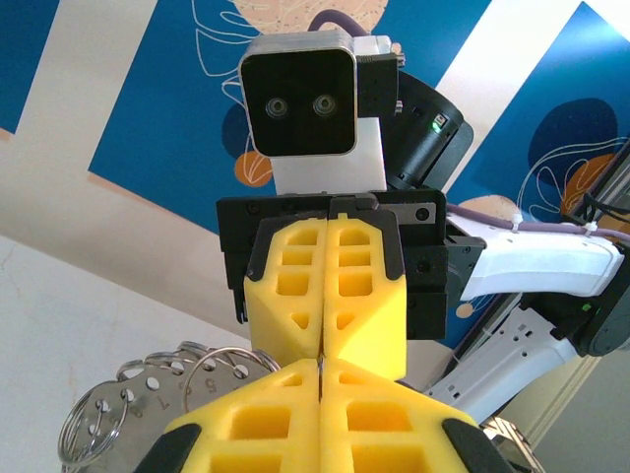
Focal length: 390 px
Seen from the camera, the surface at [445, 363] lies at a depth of 0.83 m.
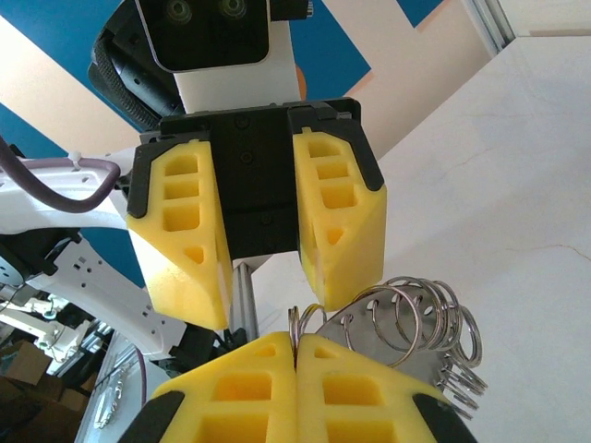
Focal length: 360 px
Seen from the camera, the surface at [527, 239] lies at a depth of 0.40 m.
